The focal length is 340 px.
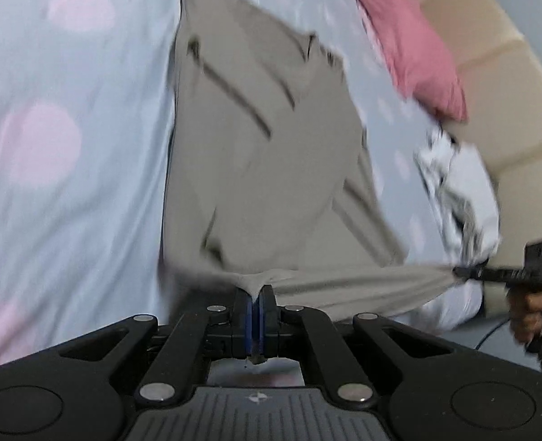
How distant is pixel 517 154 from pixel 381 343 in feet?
3.973

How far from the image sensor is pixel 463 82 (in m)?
1.084

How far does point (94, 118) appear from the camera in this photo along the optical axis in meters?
0.226

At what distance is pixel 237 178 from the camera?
30.9cm

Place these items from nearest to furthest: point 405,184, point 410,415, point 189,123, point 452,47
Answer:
1. point 410,415
2. point 189,123
3. point 405,184
4. point 452,47

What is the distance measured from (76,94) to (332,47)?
0.563m

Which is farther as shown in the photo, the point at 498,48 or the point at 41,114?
the point at 498,48

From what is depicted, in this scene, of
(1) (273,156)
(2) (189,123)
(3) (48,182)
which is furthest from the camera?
(1) (273,156)

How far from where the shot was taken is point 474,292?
838 mm

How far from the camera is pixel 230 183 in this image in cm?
30.1

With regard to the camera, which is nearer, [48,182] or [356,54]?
[48,182]

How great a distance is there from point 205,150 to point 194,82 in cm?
7.6

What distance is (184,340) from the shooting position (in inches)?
3.20

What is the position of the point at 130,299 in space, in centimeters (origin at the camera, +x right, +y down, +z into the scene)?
(-9.7, 5.5, 21.3)

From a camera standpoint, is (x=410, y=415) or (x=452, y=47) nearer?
(x=410, y=415)

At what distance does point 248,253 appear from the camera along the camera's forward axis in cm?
28.1

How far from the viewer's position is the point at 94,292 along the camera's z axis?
195 millimetres

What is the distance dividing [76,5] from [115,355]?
0.320m

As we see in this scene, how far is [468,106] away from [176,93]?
46.71 inches

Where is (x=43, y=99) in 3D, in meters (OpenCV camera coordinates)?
(-0.170, -0.090, 0.197)

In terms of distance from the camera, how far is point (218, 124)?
0.314 metres

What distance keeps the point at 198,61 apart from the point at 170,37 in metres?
0.042

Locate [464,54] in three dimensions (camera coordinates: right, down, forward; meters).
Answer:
(0.795, -0.665, 1.079)
